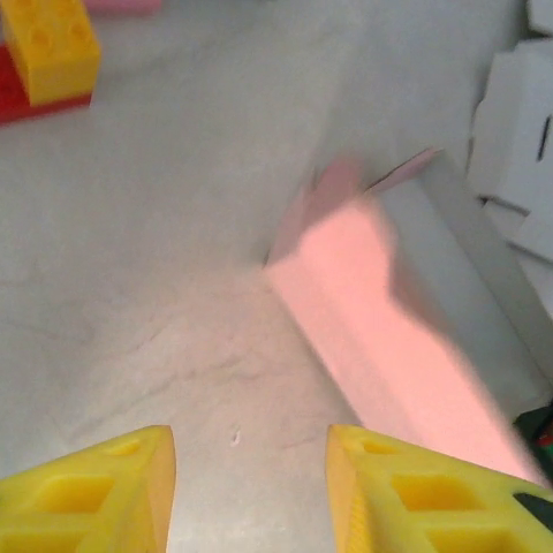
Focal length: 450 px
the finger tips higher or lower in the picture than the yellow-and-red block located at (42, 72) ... Lower
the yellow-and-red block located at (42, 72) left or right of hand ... Left
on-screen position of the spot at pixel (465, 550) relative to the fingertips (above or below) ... Below
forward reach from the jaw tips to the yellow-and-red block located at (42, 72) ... 14.4 centimetres
